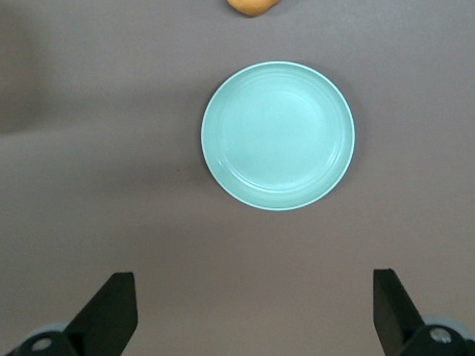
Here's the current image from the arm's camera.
plate pixel ... (279, 136)
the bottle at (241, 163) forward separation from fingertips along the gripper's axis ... no bottle in view
